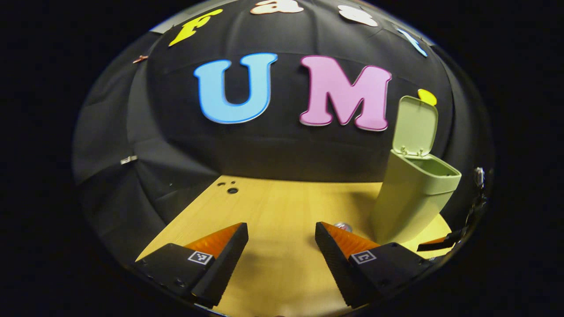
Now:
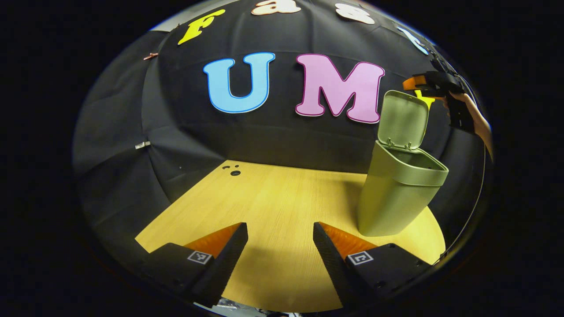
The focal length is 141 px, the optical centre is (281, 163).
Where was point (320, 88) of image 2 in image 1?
[328, 93]
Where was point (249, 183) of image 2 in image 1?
[250, 200]
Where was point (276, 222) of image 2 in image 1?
[289, 247]
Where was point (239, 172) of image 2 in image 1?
[236, 189]
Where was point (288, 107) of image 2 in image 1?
[291, 116]
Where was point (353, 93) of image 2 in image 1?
[362, 99]
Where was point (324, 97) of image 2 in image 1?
[332, 104]
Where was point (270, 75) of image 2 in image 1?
[271, 79]
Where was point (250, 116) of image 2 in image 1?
[248, 126]
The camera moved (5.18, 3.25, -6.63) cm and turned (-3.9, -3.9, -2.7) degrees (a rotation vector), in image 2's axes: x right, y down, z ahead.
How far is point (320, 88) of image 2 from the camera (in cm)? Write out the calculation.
Match in image 1: (328, 93)
Lens distortion: too large to triangulate
Estimated depth ≈ 45.6 cm
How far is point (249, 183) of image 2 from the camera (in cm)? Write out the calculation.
Match in image 1: (250, 200)
Lens distortion: too large to triangulate
Estimated depth ≈ 62.2 cm
